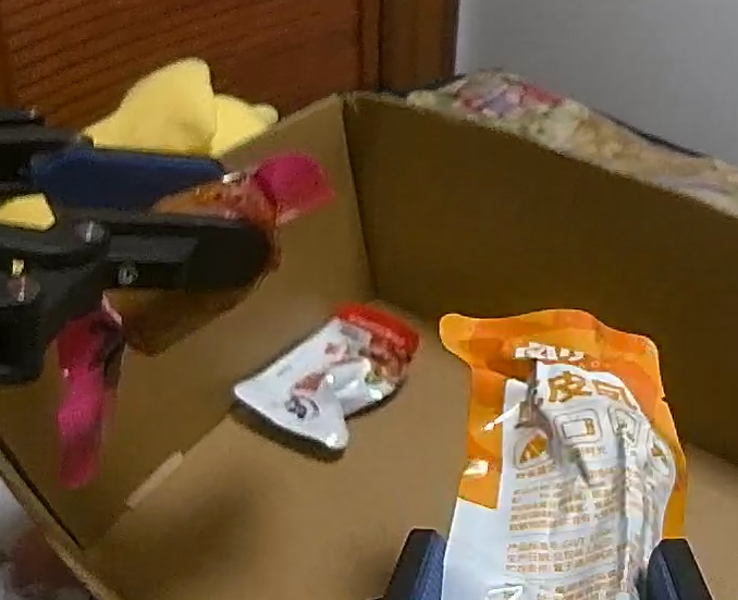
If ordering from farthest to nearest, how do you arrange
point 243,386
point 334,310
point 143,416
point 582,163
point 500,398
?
point 334,310
point 243,386
point 143,416
point 582,163
point 500,398

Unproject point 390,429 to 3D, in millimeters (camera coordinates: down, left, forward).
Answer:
(62, -9, 321)

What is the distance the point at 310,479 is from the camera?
0.990 feet

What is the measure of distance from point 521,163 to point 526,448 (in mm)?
188

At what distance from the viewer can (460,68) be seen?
231.6cm

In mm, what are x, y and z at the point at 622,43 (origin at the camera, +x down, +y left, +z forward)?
(-806, -723, 1840)

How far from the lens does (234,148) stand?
0.30 m

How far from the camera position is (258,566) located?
10.57 inches

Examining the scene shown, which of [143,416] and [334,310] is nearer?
[143,416]

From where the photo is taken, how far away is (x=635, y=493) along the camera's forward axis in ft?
0.37

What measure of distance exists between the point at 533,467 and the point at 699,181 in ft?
3.63

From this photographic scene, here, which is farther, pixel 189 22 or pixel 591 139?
pixel 591 139

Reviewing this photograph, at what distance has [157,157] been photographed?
18.6 centimetres

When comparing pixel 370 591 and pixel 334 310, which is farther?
pixel 334 310

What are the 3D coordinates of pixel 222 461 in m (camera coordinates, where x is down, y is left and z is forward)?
(0.075, 0.074, 0.316)

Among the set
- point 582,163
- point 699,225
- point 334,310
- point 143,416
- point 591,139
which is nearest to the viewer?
point 699,225

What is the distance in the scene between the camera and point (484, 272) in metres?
0.33

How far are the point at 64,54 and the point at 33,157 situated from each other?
76.5cm

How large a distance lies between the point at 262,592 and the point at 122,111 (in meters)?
0.58

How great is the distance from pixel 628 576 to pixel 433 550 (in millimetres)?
33

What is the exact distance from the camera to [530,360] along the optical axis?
6.00 inches

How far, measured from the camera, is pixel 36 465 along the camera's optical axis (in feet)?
0.83

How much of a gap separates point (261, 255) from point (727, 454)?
239 millimetres
